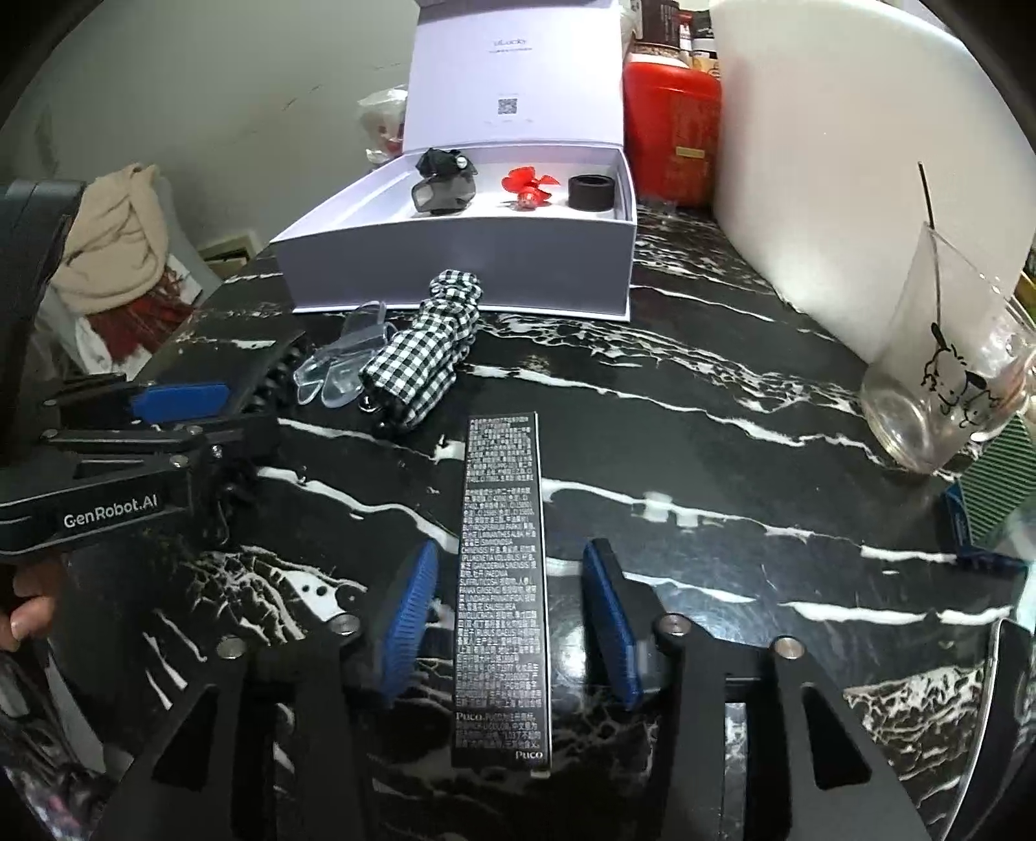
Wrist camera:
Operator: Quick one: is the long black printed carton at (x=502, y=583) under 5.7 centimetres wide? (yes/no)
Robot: Yes
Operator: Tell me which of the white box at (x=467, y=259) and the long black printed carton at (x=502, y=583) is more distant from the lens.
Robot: The white box
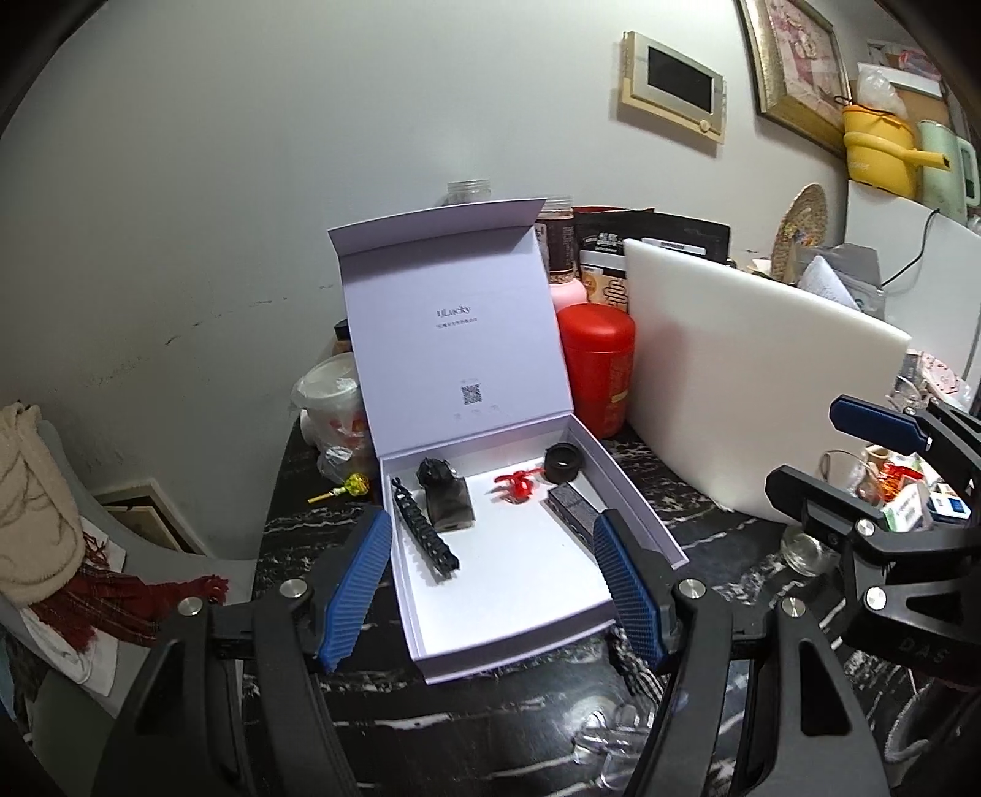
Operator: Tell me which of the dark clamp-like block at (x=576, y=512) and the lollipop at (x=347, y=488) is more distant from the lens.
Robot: The lollipop
